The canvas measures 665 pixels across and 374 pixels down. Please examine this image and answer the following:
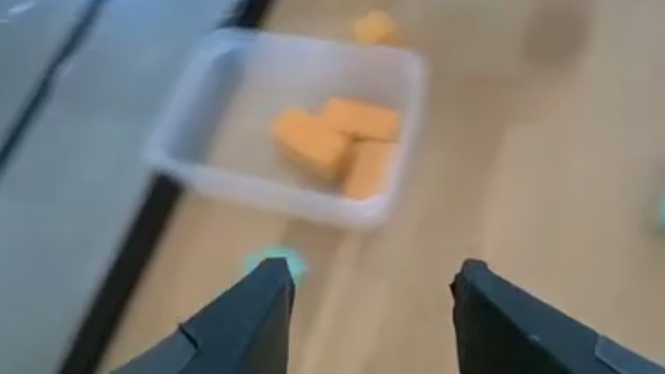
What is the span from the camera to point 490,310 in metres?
0.084

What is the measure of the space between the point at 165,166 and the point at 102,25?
177.3cm

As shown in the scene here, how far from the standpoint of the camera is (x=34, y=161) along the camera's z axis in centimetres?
169.3

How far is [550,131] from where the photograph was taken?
43.1cm

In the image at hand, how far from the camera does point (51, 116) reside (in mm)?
1780

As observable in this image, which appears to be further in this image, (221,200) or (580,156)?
(221,200)

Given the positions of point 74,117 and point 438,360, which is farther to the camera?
point 74,117

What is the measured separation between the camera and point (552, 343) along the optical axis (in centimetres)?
7.2

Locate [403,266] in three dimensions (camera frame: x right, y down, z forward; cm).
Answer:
(5.0, 5.7, 40.4)

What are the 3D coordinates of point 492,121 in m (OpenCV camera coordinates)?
(0.125, -0.051, 0.448)

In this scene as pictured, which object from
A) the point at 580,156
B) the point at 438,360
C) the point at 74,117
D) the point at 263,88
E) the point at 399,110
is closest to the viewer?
the point at 438,360

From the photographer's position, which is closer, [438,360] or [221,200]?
[438,360]

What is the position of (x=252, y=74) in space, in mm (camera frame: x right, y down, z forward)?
(-71, -99, 499)

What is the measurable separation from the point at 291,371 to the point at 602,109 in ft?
0.986

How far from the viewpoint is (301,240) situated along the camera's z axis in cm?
43.4

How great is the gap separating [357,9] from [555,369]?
51.4 centimetres

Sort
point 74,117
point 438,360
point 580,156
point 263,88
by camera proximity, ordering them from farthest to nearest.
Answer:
1. point 74,117
2. point 263,88
3. point 580,156
4. point 438,360

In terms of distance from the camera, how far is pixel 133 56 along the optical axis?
1.835m

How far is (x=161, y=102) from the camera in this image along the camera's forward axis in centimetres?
169.4

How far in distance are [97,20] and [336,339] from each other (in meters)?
1.949

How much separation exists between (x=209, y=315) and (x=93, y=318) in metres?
0.390

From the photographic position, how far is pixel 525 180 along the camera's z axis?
416mm

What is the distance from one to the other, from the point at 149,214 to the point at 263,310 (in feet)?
1.314
